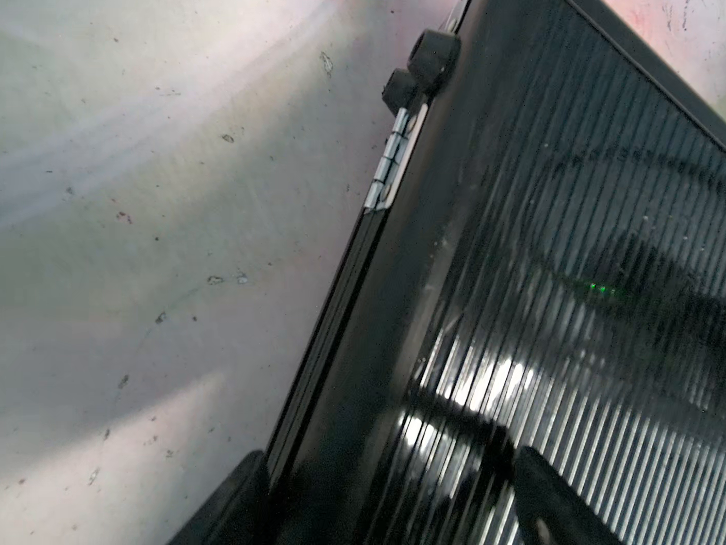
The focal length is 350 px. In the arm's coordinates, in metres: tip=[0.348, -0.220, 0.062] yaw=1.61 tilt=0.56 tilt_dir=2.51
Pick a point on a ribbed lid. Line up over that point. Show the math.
Ribbed lid: at (630, 274)
Where the gripper would land: (396, 440)
Gap right in the image ≈ 0.072 m
Gap up in the image ≈ 0.040 m
Image right, in the arm's axes = (cos(yaw), sin(yaw)) = (cos(1.61), sin(1.61)) = (-0.039, 0.999)
Image up, in the arm's axes = (-sin(yaw), cos(yaw)) = (-0.999, -0.039)
Move = gap right × image right + gap up × image up = 0.072 × (-0.039, 0.999) + 0.040 × (-0.999, -0.039) = (-0.043, 0.070) m
Goal = tip + move = (0.348, -0.220) + (-0.043, 0.070) = (0.305, -0.150) m
Distance to move = √((-0.043)² + 0.070²) = 0.082 m
Lined up before moving (within 0.02 m)? 0.082 ≥ 0.02, so no
